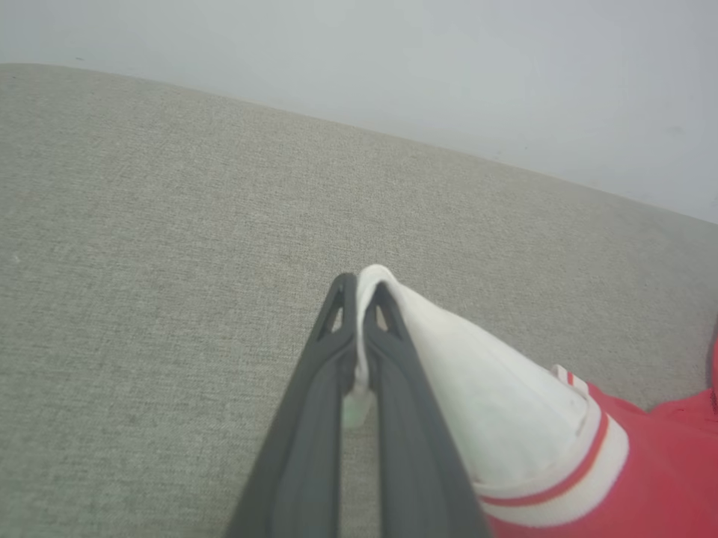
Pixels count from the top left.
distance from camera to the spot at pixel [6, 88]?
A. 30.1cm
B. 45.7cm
A.
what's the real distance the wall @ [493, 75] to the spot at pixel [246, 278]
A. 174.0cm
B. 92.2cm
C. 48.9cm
C.
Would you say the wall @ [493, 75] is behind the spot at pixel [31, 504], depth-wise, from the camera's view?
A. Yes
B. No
A.
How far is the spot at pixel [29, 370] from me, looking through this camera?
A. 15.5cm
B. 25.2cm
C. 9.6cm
A.
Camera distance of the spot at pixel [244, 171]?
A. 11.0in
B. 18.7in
A.
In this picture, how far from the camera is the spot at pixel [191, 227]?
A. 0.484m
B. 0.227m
B.
